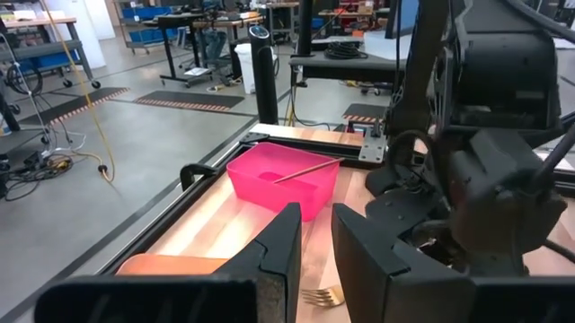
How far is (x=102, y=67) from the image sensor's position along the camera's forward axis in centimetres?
507.2

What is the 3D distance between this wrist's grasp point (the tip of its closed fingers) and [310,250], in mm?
353

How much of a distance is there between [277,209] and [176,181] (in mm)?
1841

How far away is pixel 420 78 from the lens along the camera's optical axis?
463mm

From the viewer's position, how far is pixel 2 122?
8.756ft

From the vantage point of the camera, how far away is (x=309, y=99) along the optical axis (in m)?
3.555

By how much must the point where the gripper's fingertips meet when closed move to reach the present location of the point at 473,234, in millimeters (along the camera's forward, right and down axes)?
(87, 114, 29)

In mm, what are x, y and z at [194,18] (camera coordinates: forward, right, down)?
(4011, -1327, -2025)

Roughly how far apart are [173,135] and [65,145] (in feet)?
3.250

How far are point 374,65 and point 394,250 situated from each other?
940mm

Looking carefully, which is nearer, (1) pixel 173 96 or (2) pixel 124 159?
(2) pixel 124 159

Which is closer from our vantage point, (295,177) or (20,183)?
(295,177)

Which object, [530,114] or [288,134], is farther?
[288,134]

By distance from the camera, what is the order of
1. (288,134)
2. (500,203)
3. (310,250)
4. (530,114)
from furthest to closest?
(288,134) > (310,250) > (530,114) > (500,203)

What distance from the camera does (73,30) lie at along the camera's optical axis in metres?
3.723

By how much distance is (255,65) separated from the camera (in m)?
1.851

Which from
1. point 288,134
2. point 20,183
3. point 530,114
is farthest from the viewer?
point 20,183

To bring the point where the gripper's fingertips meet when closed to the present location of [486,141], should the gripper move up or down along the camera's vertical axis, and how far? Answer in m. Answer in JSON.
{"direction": "up", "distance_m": 0.035}

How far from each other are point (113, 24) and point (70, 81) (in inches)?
81.27

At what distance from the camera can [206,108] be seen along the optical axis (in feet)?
11.312

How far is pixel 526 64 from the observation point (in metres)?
0.204

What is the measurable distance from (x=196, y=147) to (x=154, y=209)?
2.782ft

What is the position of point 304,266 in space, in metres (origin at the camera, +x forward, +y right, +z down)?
(0.418, 0.020, 0.148)

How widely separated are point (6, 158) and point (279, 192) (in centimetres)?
298.5

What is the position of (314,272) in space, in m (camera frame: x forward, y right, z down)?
(0.410, 0.035, 0.153)

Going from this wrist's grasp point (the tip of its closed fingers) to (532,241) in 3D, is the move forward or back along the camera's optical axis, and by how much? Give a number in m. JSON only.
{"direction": "forward", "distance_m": 0.081}

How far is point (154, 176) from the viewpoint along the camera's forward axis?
7.328ft
